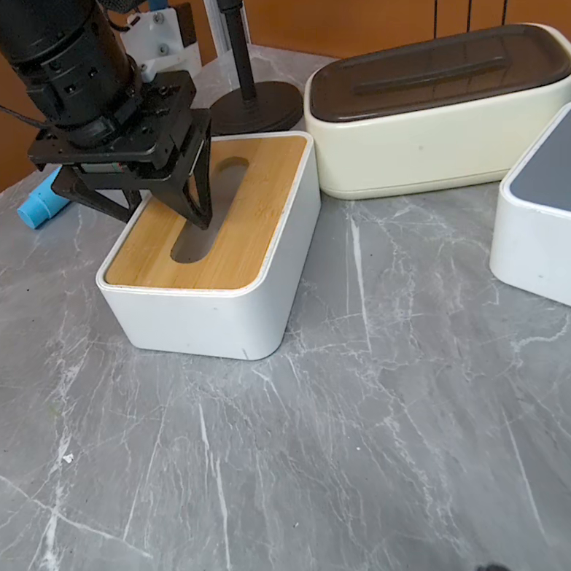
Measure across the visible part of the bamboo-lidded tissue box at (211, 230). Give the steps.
Physical size: about 18.8 cm
Edges: (176, 351), (239, 136)
Apparent size = sqrt((239 - 176)^2 + (351 - 136)^2) = 224 px
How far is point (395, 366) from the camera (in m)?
0.309
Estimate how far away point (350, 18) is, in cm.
61.6
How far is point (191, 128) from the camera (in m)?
0.321
